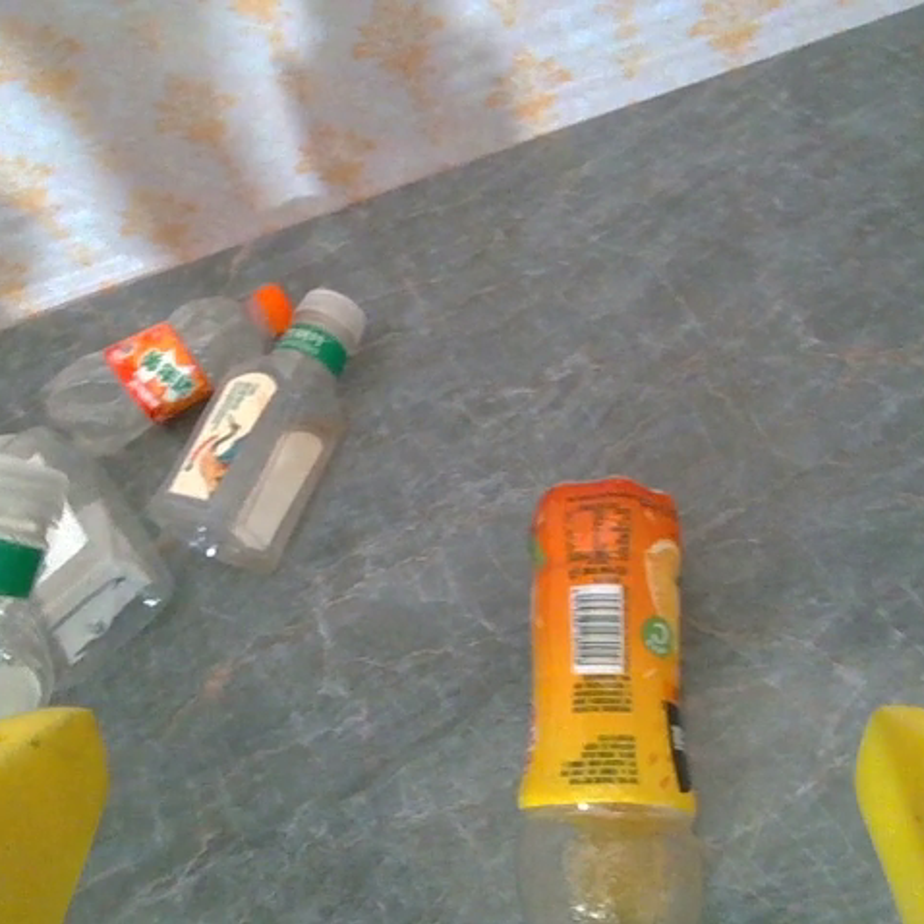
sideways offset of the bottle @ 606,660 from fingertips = 4.6 centimeters to the right
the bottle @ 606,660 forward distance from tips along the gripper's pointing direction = 14.4 centimeters
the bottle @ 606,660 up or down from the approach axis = down
